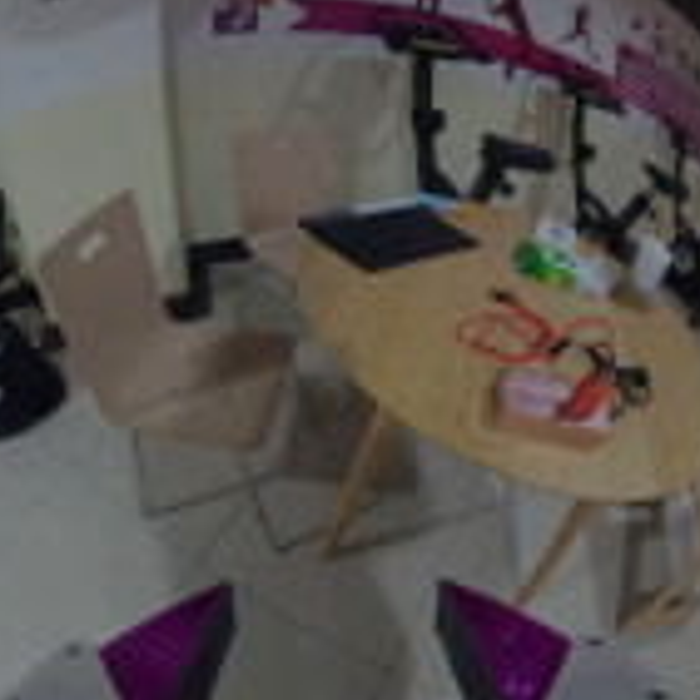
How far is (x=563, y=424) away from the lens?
49.5 cm

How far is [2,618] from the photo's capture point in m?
0.77

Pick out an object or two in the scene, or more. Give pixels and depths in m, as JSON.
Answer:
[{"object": "white box", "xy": [543, 379], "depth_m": 0.540}, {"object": "round wooden table", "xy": [429, 345], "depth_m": 0.623}, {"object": "dark laptop", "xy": [389, 230], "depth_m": 0.889}]

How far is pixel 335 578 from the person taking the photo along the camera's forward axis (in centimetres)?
106.9

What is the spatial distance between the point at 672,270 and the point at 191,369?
371.2 cm

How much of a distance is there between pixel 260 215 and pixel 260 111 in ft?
2.64

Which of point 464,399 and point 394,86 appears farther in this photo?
point 394,86

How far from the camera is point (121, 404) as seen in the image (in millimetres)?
928

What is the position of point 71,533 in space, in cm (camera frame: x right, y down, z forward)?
(-85.5, 52.3, 103.5)

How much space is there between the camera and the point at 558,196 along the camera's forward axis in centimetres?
272.3

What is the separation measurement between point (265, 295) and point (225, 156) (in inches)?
30.34

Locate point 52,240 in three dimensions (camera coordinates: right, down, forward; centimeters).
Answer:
(-120.0, -50.9, 143.1)

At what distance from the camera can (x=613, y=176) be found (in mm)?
2711

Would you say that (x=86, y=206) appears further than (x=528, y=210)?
No

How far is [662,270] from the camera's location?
2.547ft

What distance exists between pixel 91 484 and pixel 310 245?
1037mm

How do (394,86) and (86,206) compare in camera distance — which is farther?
(394,86)

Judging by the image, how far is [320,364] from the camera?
1.71m
